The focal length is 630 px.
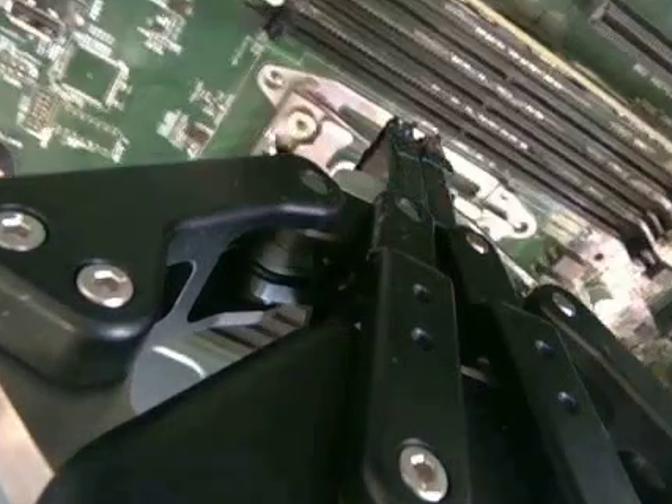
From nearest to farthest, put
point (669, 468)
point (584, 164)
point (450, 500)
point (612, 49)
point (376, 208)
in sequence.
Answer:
point (450, 500), point (669, 468), point (376, 208), point (612, 49), point (584, 164)

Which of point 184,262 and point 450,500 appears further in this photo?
point 184,262

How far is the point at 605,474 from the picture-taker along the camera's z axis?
74 mm

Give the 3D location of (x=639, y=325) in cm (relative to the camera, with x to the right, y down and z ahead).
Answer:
(11.4, 2.8, 23.3)

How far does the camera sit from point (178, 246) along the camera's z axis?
0.287 ft

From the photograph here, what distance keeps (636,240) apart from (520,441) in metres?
0.14

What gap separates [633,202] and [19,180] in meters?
0.18

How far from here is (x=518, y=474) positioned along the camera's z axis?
0.08 meters

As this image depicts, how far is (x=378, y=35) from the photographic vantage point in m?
0.16

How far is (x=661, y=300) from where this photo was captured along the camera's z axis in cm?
22.4

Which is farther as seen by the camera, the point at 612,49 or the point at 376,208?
the point at 612,49

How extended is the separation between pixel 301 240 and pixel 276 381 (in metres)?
0.04

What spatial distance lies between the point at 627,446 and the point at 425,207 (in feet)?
0.18

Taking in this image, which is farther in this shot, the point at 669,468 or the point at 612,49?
the point at 612,49

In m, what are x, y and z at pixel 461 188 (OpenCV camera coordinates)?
(0.040, -0.020, 0.195)

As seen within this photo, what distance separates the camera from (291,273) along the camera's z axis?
0.11 meters

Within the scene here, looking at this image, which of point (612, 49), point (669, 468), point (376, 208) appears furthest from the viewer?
point (612, 49)

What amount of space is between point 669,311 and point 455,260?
0.15 meters

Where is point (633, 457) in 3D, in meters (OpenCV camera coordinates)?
(0.046, 0.031, 0.096)

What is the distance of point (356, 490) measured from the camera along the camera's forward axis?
63mm

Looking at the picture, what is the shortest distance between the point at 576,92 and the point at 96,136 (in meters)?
0.14

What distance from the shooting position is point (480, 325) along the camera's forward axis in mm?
101

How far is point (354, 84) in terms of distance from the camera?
0.576ft
